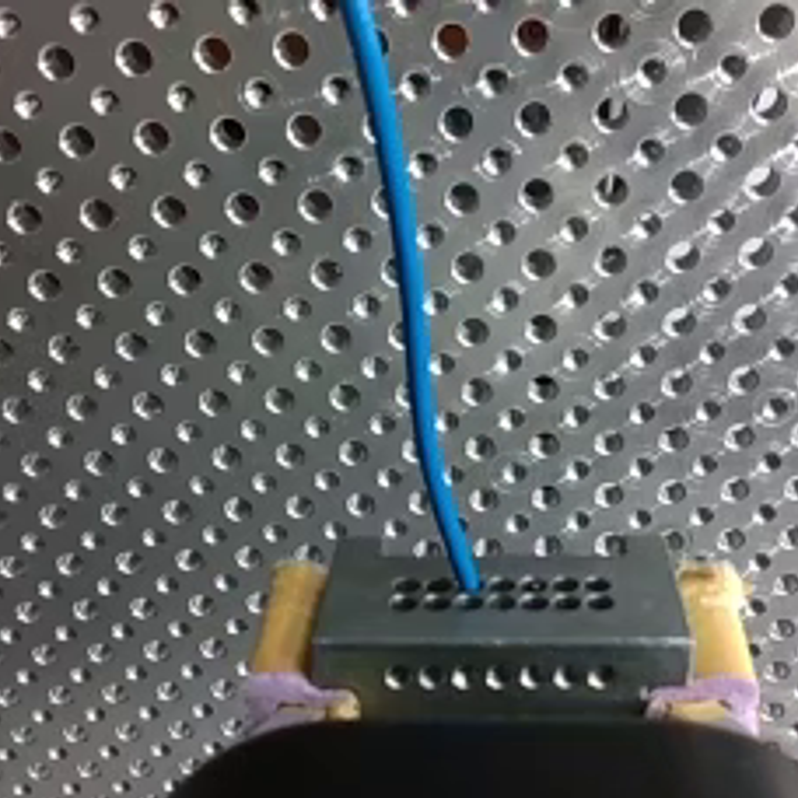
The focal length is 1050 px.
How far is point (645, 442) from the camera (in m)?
0.324
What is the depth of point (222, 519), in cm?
34.3
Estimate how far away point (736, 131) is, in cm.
27.4
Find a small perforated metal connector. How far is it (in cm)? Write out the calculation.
Location: (495, 628)
Edges: (313, 626), (687, 631)
Apparent size = √((687 - 313)² + (631 - 626)²) = 374 px
Physical size ≈ 4.1 cm
Depth = focal length × physical size / apparent size = 1050 × 4.1 / 374 = 11.5 cm
